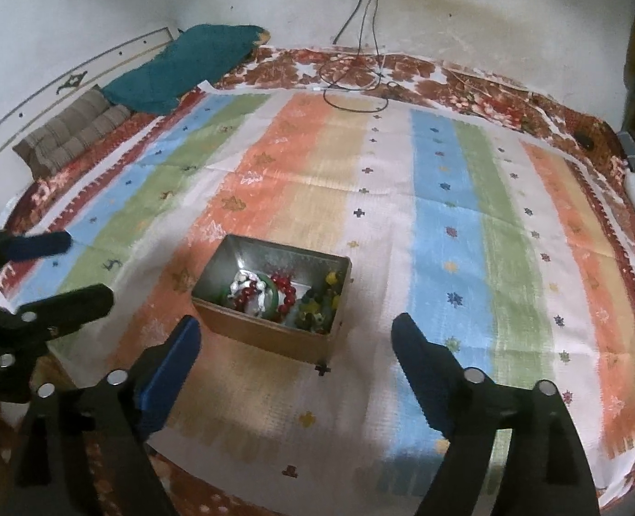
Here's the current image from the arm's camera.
Question: Tell me how far into the scene pixel x=72, y=300 sits, measured from the camera. [cm] Just the number.
Answer: 9.0

Question: Could you estimate how far pixel x=214, y=139 is from the camera? [cm] Just the number.
Answer: 55.4

Question: what depth is pixel x=521, y=297 at
[cm] Just the number.
Answer: 31.8

Question: In terms of depth, which comes first from the camera: pixel x=473, y=318 or pixel x=298, y=72?
Answer: pixel x=473, y=318

Question: Estimate the distance from the camera to pixel x=355, y=292. [cm] Just the number.
Answer: 32.9

Question: Work out how far pixel x=416, y=85 is from the camera's viewpoint. [cm] Just the number.
Answer: 74.0

